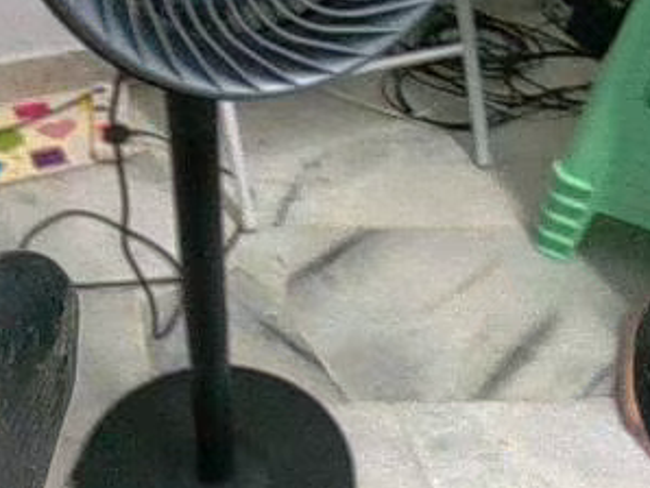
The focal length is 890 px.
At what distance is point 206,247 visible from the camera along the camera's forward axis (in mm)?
705

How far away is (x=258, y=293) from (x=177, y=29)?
2.257 feet

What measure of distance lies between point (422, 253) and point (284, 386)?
1.012 ft

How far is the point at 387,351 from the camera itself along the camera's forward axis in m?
1.068

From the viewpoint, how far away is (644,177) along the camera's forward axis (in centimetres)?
110.5

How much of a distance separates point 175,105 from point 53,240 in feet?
2.026

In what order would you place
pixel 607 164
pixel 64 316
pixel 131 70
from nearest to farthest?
pixel 64 316 < pixel 131 70 < pixel 607 164

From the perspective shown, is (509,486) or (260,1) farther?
(509,486)

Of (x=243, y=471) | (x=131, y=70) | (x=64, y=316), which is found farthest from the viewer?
(x=243, y=471)

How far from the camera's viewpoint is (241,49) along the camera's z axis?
1.556 feet

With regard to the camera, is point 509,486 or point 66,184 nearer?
point 509,486

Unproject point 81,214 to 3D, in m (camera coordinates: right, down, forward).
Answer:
(-0.333, -0.039, 1.208)

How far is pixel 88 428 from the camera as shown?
3.127 feet

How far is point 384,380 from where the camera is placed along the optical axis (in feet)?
3.391

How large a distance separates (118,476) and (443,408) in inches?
14.50

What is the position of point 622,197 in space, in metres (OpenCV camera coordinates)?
(0.377, -0.058, 1.133)

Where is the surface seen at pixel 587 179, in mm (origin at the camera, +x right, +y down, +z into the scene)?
(337, -81, 1146)

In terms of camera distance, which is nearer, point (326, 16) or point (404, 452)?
point (326, 16)

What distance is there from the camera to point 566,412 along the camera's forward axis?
102.2 cm

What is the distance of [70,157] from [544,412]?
2.473ft

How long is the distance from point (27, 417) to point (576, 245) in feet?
3.967

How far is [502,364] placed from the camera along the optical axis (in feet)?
3.495

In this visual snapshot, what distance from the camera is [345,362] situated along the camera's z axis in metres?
1.048
